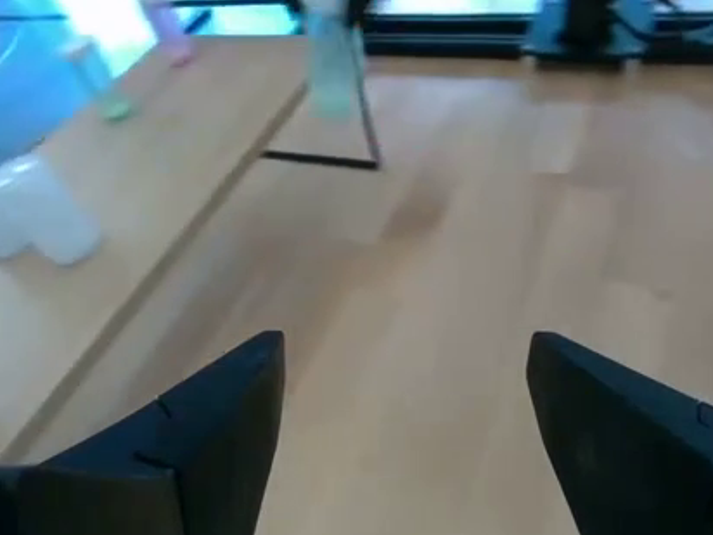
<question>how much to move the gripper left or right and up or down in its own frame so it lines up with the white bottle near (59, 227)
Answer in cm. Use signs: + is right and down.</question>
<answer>-18.2, 3.2</answer>
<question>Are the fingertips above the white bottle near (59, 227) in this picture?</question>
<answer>no</answer>
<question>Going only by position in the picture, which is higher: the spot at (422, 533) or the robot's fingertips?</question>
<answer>the robot's fingertips</answer>
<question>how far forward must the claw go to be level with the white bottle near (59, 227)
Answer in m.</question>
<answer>0.214</answer>
